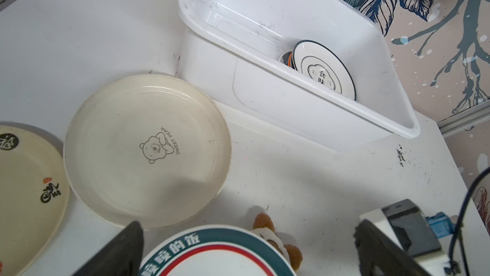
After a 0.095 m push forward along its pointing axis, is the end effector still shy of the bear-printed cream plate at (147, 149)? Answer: Yes.
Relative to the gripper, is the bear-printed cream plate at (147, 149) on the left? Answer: Yes.
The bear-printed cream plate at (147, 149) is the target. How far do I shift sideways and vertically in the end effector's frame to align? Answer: Left by 0.133 m and down by 0.091 m.
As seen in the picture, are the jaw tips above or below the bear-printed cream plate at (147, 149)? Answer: Below.
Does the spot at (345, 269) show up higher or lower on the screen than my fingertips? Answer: Lower.
